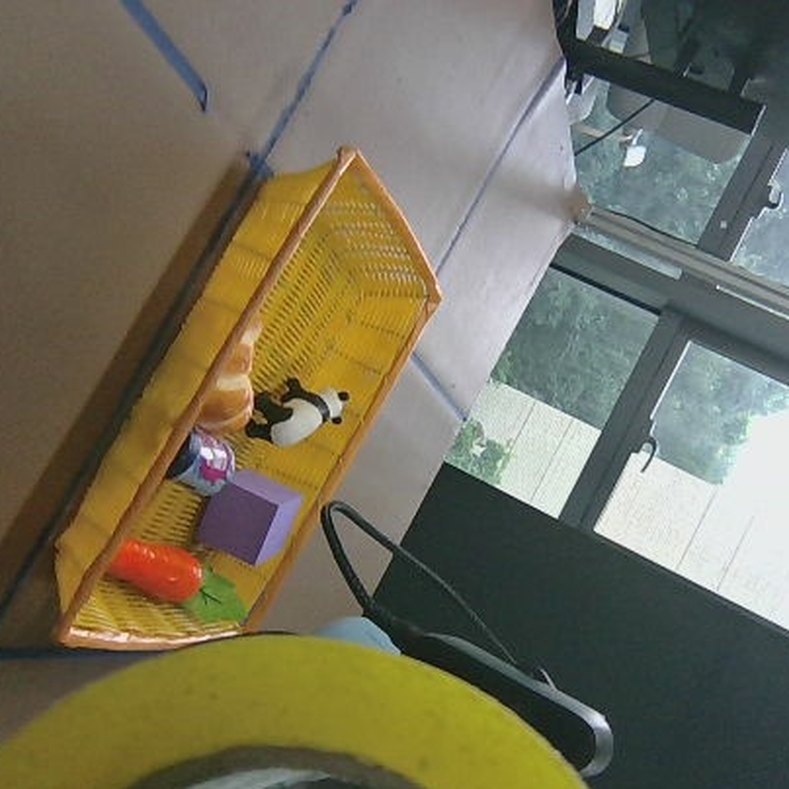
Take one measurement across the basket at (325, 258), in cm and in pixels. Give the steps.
Real size ≈ 40.8 cm
Edges: (120, 649), (381, 184)
Size in the image = √((381 − 120)² + (649 − 184)²) = 533 px
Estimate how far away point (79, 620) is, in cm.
63.2
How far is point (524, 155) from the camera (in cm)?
117.3
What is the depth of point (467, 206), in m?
1.081
